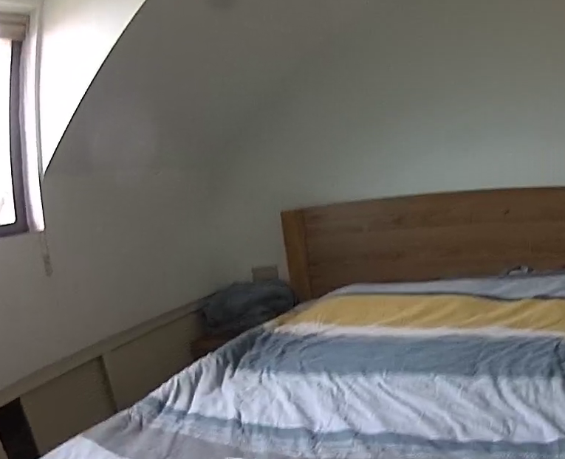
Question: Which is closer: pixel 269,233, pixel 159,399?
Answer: Pixel 159,399

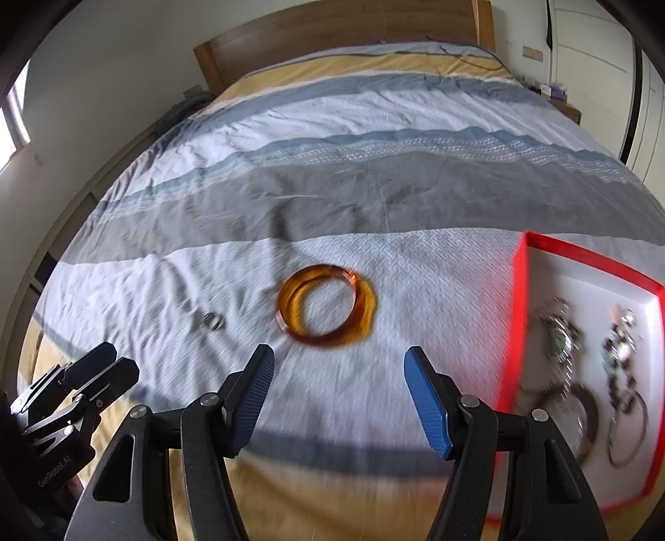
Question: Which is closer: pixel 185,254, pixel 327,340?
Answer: Pixel 327,340

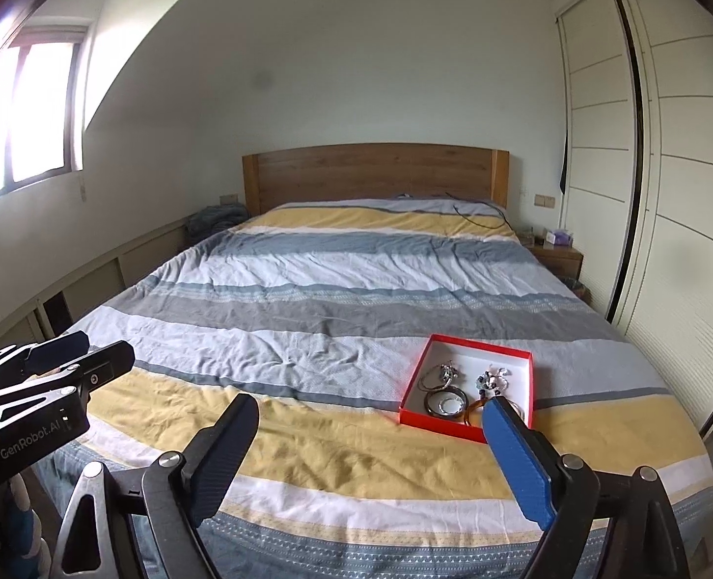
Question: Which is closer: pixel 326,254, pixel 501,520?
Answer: Pixel 501,520

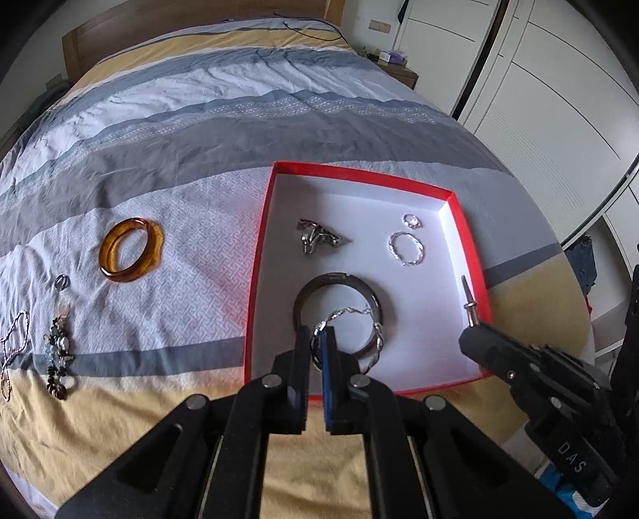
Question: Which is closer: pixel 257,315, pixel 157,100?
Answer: Pixel 257,315

